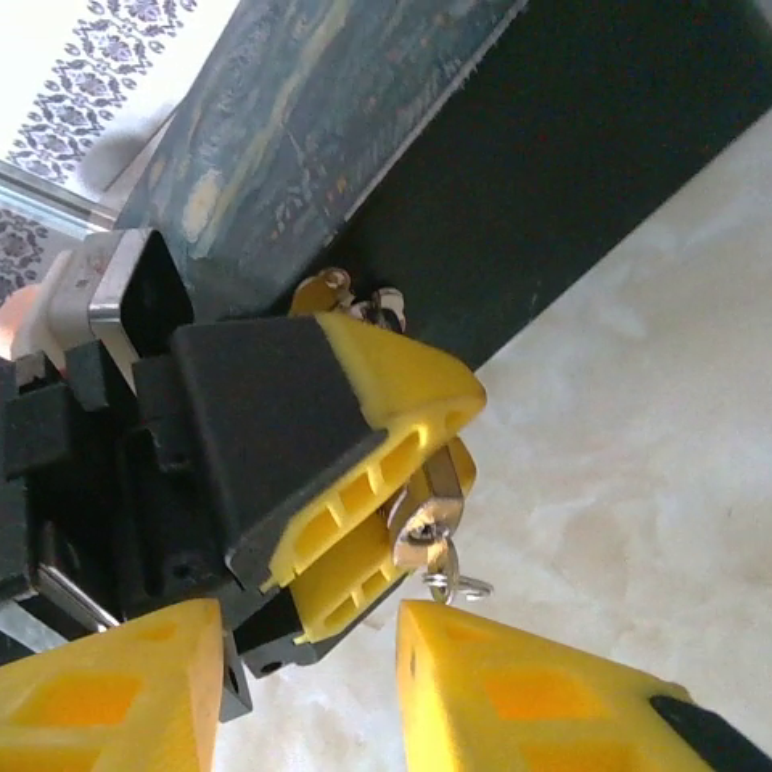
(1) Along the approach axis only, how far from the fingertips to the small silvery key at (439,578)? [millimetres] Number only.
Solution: 48
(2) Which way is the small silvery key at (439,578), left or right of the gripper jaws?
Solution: right
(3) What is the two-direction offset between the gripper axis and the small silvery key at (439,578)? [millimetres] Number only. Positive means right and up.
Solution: 32, -33
